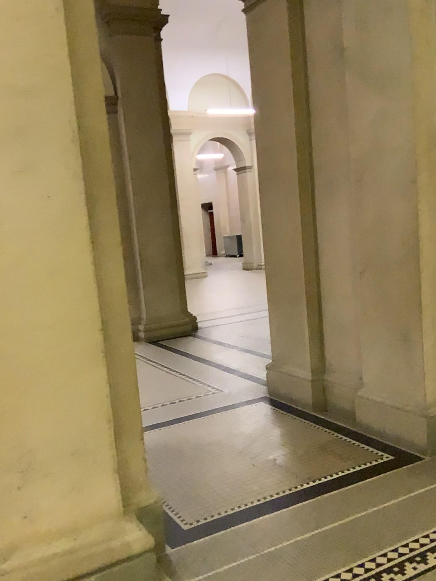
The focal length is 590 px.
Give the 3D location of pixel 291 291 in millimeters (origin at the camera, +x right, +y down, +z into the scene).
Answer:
(553, 9, 4414)

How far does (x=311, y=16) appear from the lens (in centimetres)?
403

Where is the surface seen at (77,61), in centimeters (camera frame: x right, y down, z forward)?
(-55, -90, 235)

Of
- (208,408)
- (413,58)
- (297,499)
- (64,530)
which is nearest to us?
(64,530)

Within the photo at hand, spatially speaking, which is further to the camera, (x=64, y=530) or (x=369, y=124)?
(x=369, y=124)

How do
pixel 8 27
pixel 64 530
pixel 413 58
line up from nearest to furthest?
pixel 8 27 < pixel 64 530 < pixel 413 58

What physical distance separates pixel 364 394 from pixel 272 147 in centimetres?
194

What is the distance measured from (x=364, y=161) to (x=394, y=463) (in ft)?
5.96

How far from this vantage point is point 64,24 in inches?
88.7

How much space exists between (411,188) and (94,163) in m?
1.86

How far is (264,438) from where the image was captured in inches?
153

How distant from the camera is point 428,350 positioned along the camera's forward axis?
344cm

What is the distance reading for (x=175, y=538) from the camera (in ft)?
8.85

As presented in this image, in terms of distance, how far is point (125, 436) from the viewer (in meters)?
2.51

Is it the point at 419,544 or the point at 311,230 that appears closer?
the point at 419,544

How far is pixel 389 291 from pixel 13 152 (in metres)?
2.34

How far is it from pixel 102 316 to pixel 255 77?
2.91 meters

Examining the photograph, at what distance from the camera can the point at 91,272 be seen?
7.59 feet

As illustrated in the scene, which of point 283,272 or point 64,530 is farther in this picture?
point 283,272

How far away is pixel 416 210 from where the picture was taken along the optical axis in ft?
11.1

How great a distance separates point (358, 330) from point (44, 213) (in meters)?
2.44

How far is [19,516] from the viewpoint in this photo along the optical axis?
2202 millimetres

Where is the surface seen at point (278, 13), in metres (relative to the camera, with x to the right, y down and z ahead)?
(0.43, -1.96, 4.24)
